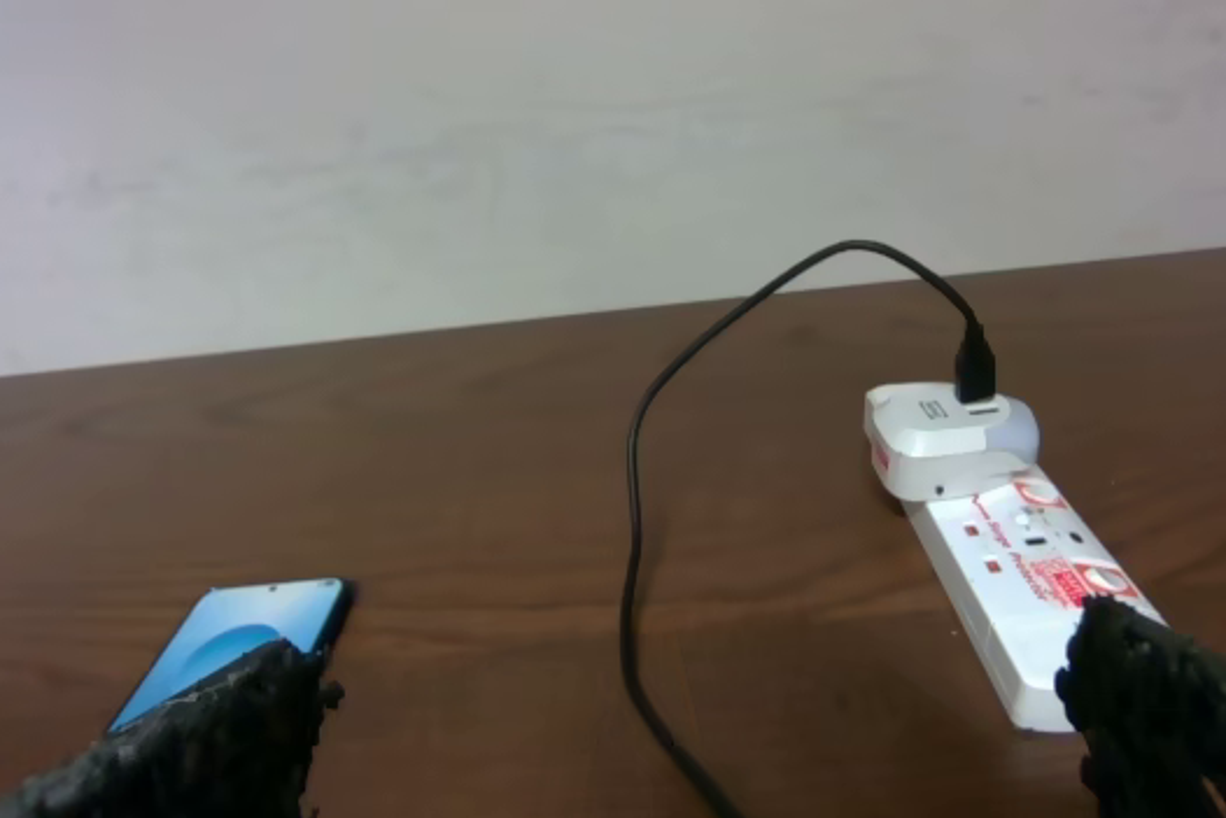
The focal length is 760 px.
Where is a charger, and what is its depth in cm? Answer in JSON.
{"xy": [632, 525], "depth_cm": 35.9}
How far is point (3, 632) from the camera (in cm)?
36.2
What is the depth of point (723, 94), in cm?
53.1
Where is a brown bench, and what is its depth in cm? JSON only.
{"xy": [439, 467], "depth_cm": 44.6}
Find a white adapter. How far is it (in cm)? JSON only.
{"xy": [945, 429], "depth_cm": 32.4}
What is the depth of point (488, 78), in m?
0.52
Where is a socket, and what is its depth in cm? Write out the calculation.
Position in the image: (1015, 567)
Edge pixels: (964, 628), (1112, 554)
Size in pixels = √((1112 − 964)² + (628 − 554)²) = 165 px
Real size ≈ 6.7 cm
Distance = focal length × real size ÷ size in pixels = 760 × 6.7 ÷ 165 = 30.9 cm
